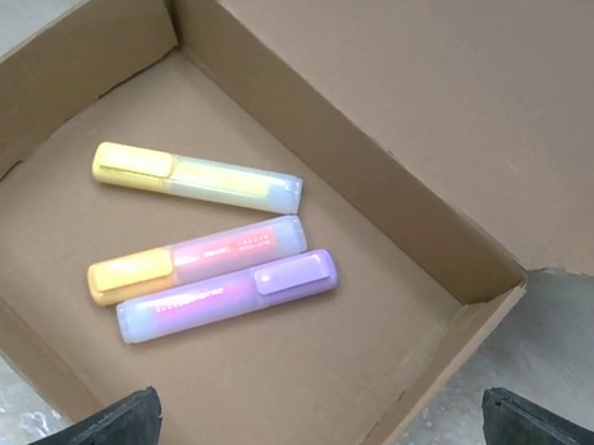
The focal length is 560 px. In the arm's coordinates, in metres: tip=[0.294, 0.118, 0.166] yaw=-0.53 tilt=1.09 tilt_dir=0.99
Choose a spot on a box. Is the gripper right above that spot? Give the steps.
Box: pixel (467, 104)
Spot straight below the gripper: (294, 414)
Offset right in the image ~ 0.090 m
Offset up in the image ~ 0.165 m
Image right, in the arm's axes = (cos(yaw), sin(yaw)) = (cos(-0.53), sin(-0.53)) = (0.863, -0.506)
Image up, in the arm's axes = (-sin(yaw), cos(yaw)) = (0.506, 0.863)
Move = offset right * image right + offset up * image up = 0.090 * (0.863, -0.506) + 0.165 * (0.506, 0.863) = (0.161, 0.097) m
Goal = tip + move = (0.294, 0.118) + (0.161, 0.097) = (0.455, 0.215) m
Length of the move = sqrt(0.161**2 + 0.097**2) = 0.188 m
Lined up (within 0.02 m)? 0.188 >= 0.02, so no
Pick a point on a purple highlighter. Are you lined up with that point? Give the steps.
Purple highlighter: pixel (188, 306)
Spot straight below the gripper: (294, 414)
Offset right in the image ~ -0.057 m
Offset up in the image ~ 0.054 m
Image right, in the arm's axes = (cos(yaw), sin(yaw)) = (cos(-0.53), sin(-0.53)) = (0.863, -0.506)
Image up, in the arm's axes = (-sin(yaw), cos(yaw)) = (0.506, 0.863)
Move = offset right * image right + offset up * image up = -0.057 * (0.863, -0.506) + 0.054 * (0.506, 0.863) = (-0.022, 0.075) m
Goal = tip + move = (0.294, 0.118) + (-0.022, 0.075) = (0.272, 0.193) m
Length of the move = sqrt((-0.022)**2 + 0.075**2) = 0.078 m
Lined up (within 0.02 m)? 0.078 >= 0.02, so no
